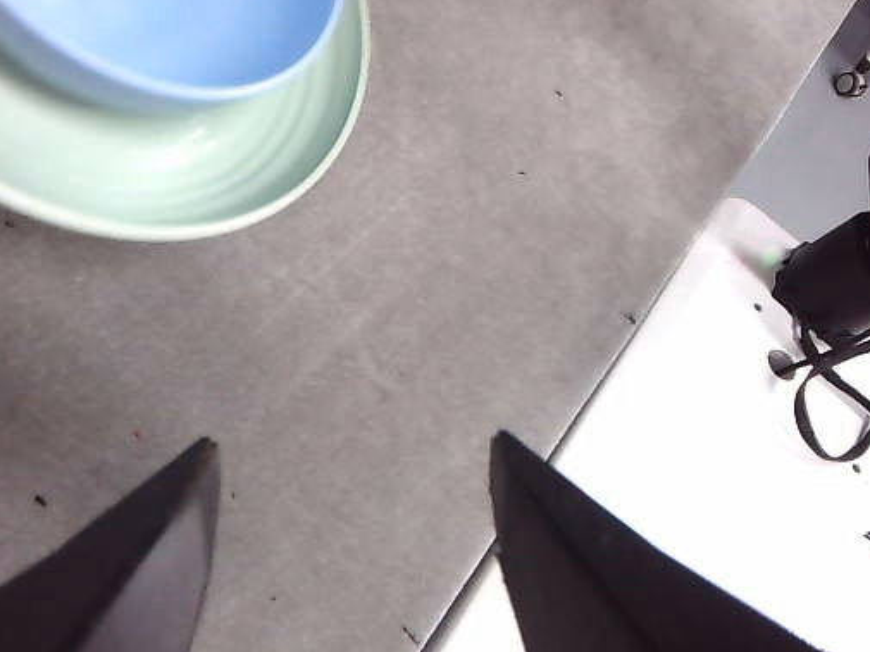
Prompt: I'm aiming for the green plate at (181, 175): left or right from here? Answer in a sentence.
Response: Compared with the jaws, the green plate is off to the left.

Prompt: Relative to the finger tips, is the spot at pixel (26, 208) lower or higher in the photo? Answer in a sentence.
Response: In the photo, the spot at pixel (26, 208) appears higher than the finger tips.

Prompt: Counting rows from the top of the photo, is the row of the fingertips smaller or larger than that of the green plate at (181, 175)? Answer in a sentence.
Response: The row number is larger for the fingertips.

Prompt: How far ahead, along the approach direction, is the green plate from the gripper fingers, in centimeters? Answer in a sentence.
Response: The forward offset of the green plate from the gripper's fingertips along the gripper's axis is 22.9 cm.

